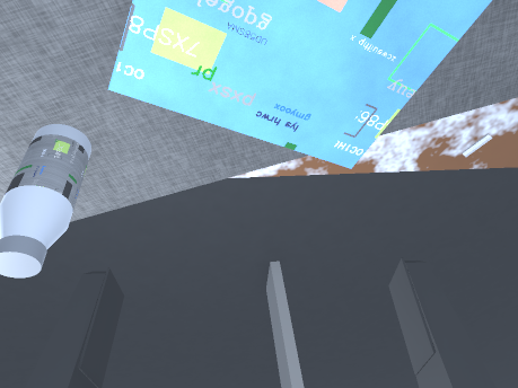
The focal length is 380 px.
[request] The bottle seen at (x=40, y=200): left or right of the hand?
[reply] left
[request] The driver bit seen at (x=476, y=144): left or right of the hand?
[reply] right
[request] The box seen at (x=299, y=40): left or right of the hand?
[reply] right
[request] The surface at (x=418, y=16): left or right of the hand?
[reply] right
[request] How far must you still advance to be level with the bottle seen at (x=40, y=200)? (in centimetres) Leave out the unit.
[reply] 12.1
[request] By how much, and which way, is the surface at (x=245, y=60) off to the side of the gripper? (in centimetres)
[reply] left by 0.5
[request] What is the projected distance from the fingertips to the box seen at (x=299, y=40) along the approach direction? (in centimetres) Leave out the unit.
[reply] 16.3
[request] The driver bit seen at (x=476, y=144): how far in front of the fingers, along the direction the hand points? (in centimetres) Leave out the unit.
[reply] 24.4
